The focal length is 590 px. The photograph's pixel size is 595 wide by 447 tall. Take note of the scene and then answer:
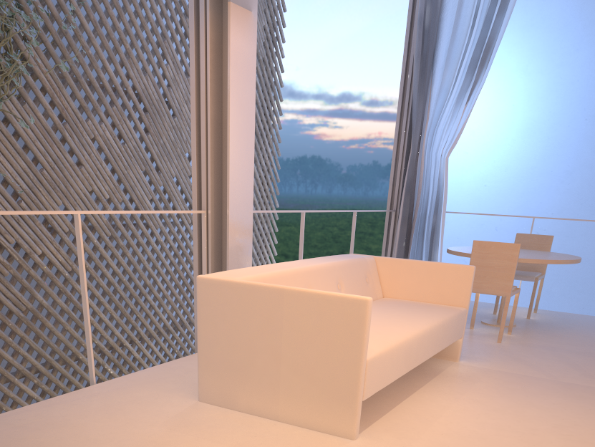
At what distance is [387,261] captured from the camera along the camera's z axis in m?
2.37

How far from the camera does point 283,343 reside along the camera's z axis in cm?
149

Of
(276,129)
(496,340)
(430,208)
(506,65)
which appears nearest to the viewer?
(496,340)

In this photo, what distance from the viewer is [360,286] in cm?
221

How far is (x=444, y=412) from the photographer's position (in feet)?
5.38

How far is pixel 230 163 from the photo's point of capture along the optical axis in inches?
85.7

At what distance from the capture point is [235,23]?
2.17 m

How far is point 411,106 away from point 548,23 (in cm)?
648

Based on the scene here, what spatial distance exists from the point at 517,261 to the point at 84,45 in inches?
105

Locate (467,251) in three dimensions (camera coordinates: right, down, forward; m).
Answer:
(0.81, 0.13, 2.99)

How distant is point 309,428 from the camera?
1455 millimetres

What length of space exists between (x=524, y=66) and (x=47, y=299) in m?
7.93

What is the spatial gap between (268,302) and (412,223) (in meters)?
2.45

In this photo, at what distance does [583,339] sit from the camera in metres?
2.77

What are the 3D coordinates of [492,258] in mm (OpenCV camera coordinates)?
(820, 146, 2631)

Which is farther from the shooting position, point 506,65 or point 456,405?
point 506,65

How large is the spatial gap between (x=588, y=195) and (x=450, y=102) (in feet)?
20.4

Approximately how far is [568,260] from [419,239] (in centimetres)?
112

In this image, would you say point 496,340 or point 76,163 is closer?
point 496,340

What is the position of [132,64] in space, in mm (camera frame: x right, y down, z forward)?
(-1015, -899, 4229)

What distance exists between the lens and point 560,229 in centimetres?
920

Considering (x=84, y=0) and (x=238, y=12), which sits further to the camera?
(x=84, y=0)

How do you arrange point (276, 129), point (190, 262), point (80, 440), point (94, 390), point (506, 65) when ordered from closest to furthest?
point (80, 440), point (94, 390), point (190, 262), point (276, 129), point (506, 65)
